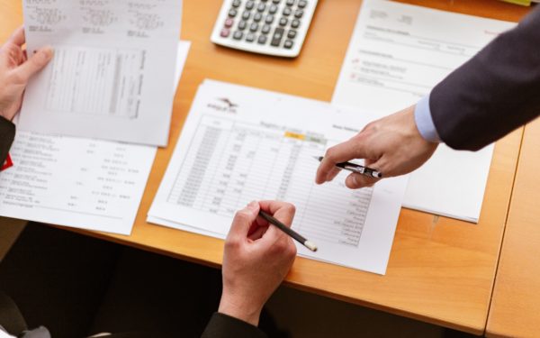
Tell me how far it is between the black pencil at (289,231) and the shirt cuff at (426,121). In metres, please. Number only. 0.200
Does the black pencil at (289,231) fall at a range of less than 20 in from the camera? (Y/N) N.
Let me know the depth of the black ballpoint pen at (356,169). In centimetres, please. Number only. 106.1
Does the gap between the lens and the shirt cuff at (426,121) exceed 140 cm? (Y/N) N.
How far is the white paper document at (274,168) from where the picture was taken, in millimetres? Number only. 1140
